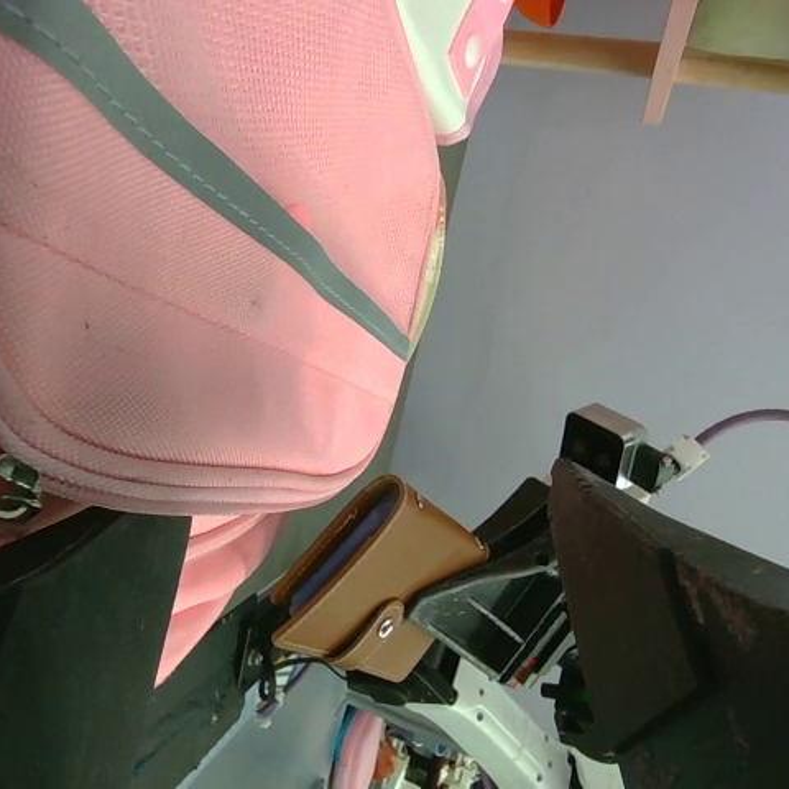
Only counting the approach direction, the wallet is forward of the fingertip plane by 3.8cm.
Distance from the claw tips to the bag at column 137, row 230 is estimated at 7.3cm.
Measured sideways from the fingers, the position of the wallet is 0.9cm right.
